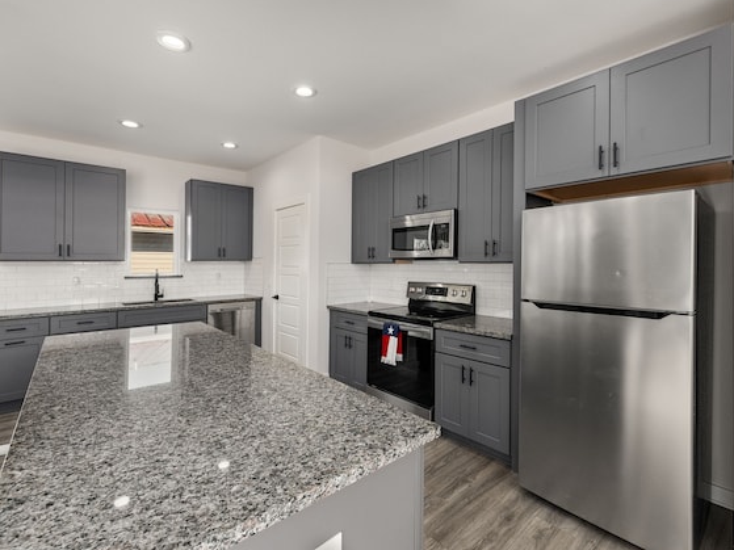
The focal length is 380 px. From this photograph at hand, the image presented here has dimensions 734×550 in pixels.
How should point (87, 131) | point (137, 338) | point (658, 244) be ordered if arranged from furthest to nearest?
1. point (87, 131)
2. point (137, 338)
3. point (658, 244)

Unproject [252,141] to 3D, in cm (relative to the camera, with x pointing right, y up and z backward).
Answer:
(-122, 143, -402)

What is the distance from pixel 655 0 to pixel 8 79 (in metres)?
4.11

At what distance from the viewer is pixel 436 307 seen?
354cm

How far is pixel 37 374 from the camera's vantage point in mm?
1465

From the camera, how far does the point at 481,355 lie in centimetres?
265

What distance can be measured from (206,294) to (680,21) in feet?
16.8

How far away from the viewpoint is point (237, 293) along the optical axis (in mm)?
5282

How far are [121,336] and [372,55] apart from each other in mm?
2278

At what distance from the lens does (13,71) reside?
8.53ft

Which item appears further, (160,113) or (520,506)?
(160,113)

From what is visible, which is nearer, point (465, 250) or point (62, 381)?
point (62, 381)

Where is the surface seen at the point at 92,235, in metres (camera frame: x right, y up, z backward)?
(-2.88, 0.41, -3.96)

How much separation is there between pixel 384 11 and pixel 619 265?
1.77m

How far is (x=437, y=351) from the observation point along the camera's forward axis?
2.92m

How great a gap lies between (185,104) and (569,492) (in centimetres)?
381

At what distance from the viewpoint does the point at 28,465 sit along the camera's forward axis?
818mm

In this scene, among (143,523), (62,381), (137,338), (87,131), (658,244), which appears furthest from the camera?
(87,131)

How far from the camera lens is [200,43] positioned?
227 cm

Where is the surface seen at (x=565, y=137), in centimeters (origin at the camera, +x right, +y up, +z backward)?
(117, 81, -222)

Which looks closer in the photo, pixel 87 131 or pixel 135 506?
pixel 135 506

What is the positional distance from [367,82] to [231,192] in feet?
9.11

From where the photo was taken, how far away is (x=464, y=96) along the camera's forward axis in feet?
9.73
